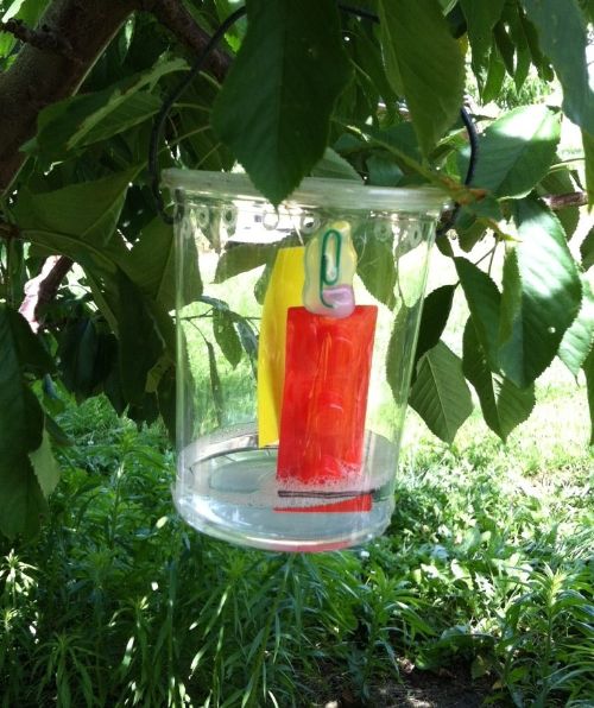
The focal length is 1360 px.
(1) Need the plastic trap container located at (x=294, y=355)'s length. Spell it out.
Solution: Sixteen centimetres
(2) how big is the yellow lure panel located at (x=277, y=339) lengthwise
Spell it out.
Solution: Eight centimetres
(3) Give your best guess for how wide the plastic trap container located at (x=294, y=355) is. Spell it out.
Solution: Ten centimetres
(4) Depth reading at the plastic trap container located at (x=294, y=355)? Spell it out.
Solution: Fifty-five centimetres
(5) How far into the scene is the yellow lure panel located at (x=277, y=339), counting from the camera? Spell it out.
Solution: Fifty-six centimetres
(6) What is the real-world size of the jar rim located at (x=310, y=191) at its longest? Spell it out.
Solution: Eleven centimetres
